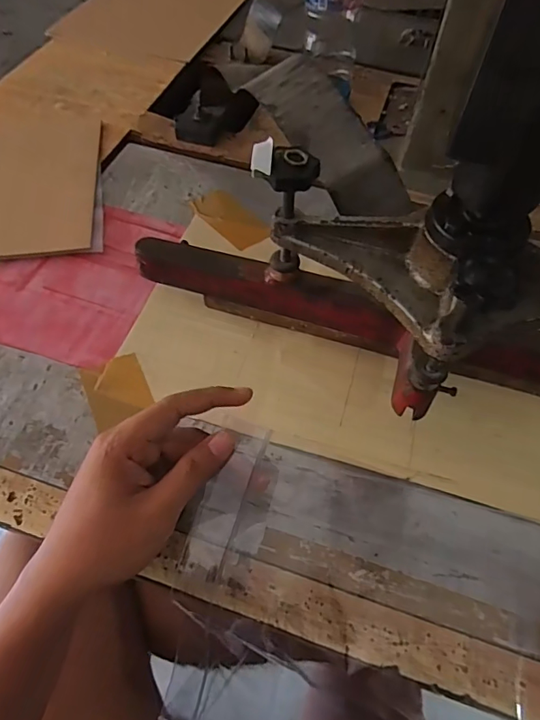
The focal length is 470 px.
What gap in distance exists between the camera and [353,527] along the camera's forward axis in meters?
0.334

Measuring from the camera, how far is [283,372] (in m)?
0.401

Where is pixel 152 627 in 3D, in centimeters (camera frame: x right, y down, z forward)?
(-11.6, 26.5, 47.0)

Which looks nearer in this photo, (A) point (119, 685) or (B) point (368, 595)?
(B) point (368, 595)

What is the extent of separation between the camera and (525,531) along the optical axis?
13.28 inches

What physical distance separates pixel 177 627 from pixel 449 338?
15.99 inches

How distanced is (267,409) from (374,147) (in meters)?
0.222

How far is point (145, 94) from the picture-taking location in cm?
63.4

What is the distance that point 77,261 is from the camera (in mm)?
463

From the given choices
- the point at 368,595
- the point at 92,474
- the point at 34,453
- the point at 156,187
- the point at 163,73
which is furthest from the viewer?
the point at 163,73

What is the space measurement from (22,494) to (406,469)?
28.2 cm

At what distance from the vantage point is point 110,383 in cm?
39.2

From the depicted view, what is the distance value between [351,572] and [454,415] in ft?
0.500

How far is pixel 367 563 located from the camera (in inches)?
12.65

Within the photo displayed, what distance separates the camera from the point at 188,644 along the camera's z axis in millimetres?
484

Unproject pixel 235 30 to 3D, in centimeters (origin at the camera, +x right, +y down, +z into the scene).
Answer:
(-5.3, -51.0, 73.2)

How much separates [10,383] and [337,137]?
33.1 centimetres

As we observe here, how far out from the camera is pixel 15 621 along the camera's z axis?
26.8 cm

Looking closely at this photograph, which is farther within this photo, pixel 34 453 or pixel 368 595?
pixel 34 453

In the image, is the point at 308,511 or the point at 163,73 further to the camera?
the point at 163,73

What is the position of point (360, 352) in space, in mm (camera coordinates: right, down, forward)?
(80, -7, 415)

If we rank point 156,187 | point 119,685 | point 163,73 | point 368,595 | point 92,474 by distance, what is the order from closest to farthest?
point 92,474 < point 368,595 < point 119,685 < point 156,187 < point 163,73

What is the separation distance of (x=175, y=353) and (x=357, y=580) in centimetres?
22.7
